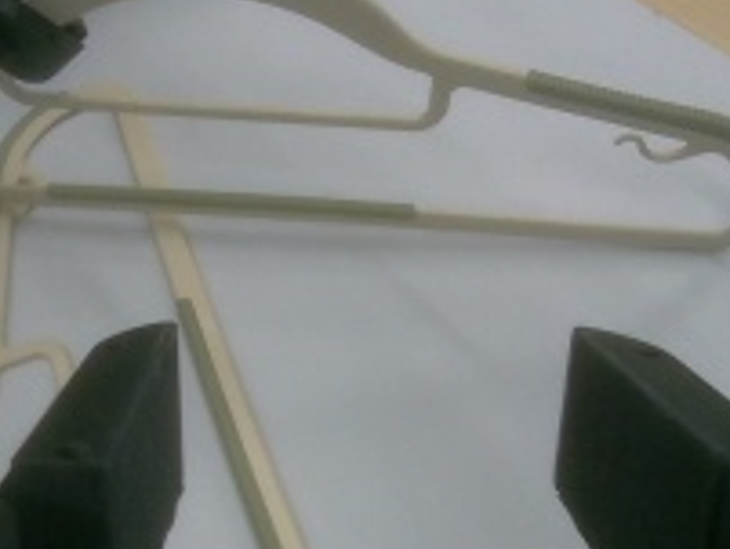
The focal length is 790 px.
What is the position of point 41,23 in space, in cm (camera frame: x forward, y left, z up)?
(24.9, 10.3, 8.0)

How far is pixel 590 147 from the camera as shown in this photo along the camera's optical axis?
36.8cm

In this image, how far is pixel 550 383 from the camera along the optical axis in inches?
11.58

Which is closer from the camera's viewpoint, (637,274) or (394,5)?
(637,274)

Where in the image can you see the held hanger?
[357,19]

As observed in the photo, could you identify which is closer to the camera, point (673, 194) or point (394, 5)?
point (673, 194)

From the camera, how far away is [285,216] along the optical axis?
1.094 feet

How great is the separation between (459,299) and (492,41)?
0.16 m

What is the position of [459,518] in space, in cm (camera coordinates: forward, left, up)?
(26.1, -3.1, -8.1)

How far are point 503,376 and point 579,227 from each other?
0.08 metres

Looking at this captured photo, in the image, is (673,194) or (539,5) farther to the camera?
(539,5)

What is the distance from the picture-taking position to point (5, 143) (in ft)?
1.14

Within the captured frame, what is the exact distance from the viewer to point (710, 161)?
36.5cm

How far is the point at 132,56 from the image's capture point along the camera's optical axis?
38.7 centimetres

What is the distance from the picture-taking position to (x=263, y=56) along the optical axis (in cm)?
39.2

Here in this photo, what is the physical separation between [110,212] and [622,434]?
0.28 metres

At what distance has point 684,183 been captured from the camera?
35.7cm

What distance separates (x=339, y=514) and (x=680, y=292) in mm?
164
